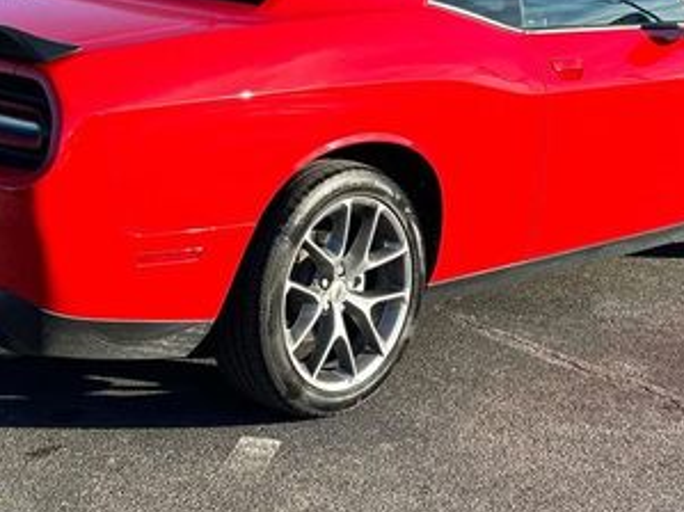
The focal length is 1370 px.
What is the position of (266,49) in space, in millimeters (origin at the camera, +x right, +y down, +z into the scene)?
(-210, -577, 3786)

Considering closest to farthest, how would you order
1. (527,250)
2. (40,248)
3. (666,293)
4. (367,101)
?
(40,248) < (367,101) < (527,250) < (666,293)

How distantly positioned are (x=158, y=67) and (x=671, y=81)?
2289mm

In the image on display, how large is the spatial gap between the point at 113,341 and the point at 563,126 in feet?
5.98

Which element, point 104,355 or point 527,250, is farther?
point 527,250

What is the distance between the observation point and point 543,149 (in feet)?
15.1

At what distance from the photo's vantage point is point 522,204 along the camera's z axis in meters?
4.59

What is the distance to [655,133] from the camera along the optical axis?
5.03 meters

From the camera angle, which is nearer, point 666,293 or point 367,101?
point 367,101

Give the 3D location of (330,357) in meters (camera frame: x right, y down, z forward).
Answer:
(-0.04, 0.31, 4.19)

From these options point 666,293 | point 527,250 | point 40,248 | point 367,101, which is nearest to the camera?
point 40,248

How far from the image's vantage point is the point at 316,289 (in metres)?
4.07

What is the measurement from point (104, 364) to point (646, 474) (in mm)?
1752

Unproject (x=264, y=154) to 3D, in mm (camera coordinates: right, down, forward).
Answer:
(-213, -279, 3732)

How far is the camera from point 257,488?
3.70m

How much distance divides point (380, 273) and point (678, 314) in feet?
5.22

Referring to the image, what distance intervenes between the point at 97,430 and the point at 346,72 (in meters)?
1.28

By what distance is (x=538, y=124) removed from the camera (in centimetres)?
455

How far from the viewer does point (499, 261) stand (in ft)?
15.2

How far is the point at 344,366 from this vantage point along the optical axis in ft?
13.8

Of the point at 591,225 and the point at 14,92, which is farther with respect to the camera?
the point at 591,225

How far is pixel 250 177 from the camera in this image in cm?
372

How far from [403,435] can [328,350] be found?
334 millimetres
